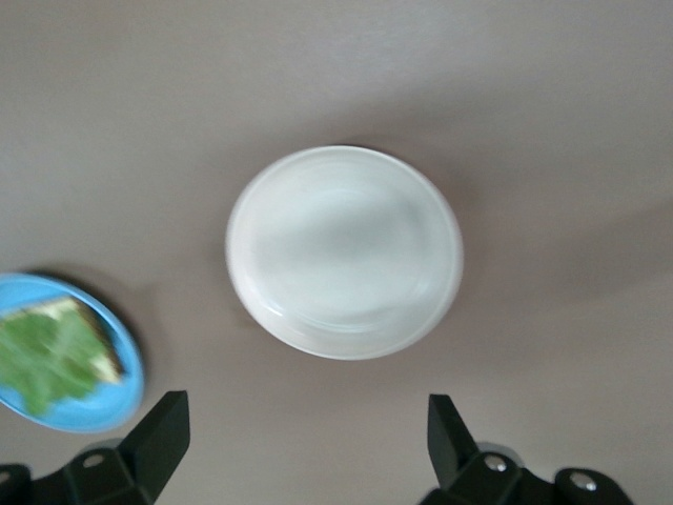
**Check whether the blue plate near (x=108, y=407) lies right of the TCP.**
No

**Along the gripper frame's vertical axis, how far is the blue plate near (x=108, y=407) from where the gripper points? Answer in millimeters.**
Down: 148 millimetres

